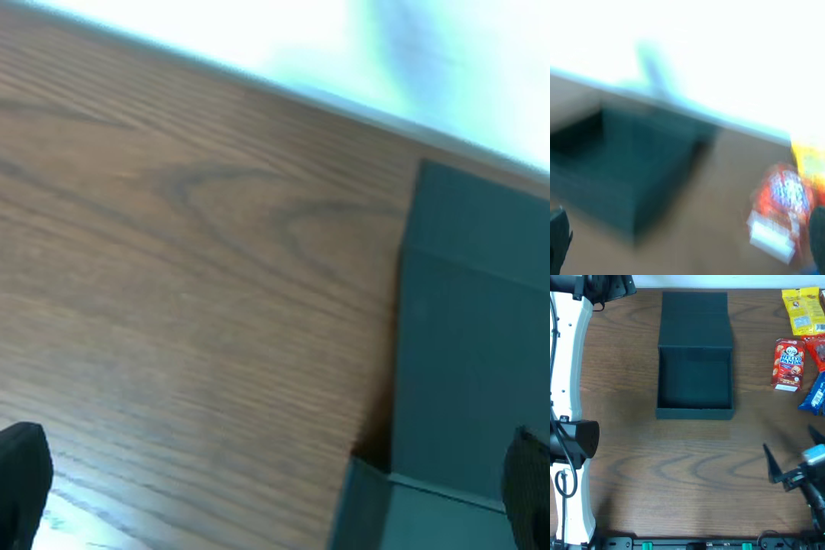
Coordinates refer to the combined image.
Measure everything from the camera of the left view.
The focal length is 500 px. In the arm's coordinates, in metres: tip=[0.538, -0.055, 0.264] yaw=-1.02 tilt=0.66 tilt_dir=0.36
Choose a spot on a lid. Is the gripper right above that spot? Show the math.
Lid: pixel (529, 352)
Where the gripper would land: (213, 393)
Gap right in the picture ≈ 0.228 m
Gap up in the picture ≈ 0.033 m
Picture right, in the arm's axes = (cos(yaw), sin(yaw)) = (cos(-1.02), sin(-1.02)) = (0.523, -0.852)
Picture up, in the arm's axes = (-sin(yaw), cos(yaw)) = (0.852, 0.523)
Move = gap right × picture right + gap up × picture up = 0.228 × (0.523, -0.852) + 0.033 × (0.852, 0.523) = (0.147, -0.177) m
New position = tip + move = (0.538, -0.055) + (0.147, -0.177) = (0.685, -0.232) m
Distance to move = √(0.147² + (-0.177)²) = 0.230 m
Lined up (within 0.02 m)? 0.230 ≥ 0.02, so no
